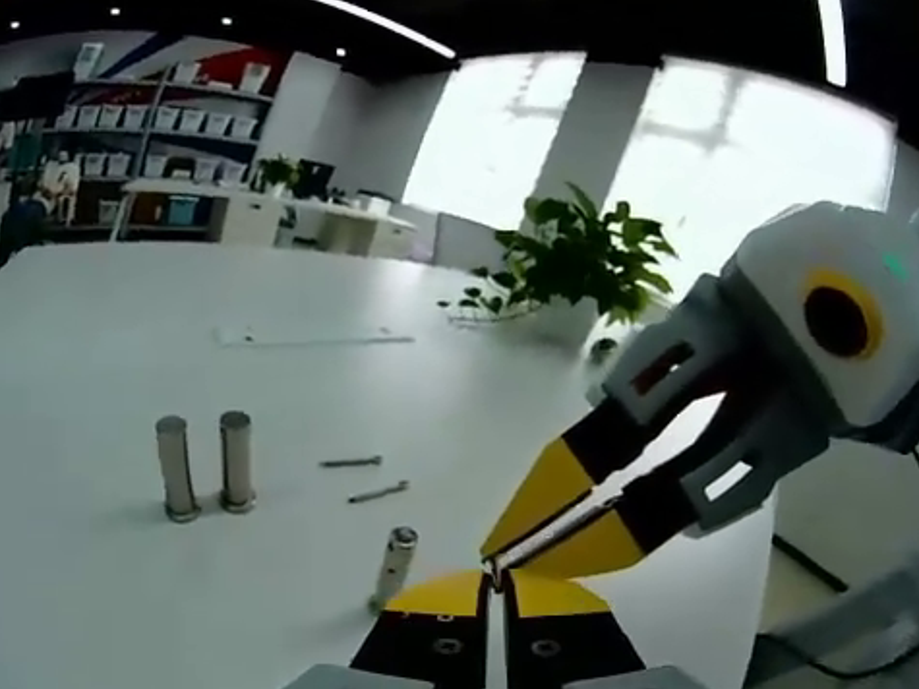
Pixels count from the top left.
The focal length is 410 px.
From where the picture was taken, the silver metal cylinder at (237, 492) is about 22 centimeters away.
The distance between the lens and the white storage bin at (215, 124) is 316 centimeters.
